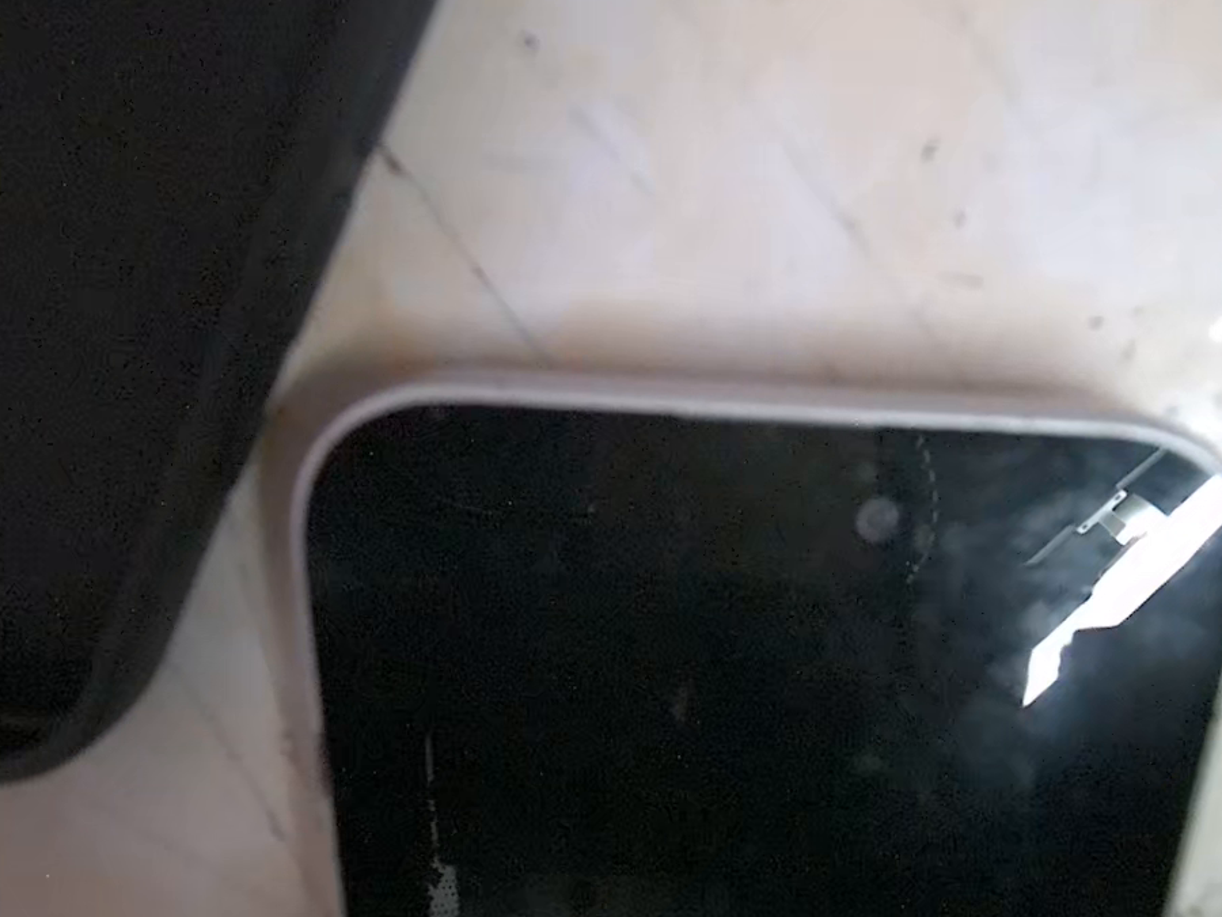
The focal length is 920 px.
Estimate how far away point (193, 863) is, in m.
0.088
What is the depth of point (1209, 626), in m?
0.069
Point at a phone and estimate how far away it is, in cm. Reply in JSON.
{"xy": [758, 681], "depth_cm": 7.1}
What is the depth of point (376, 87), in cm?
6.5
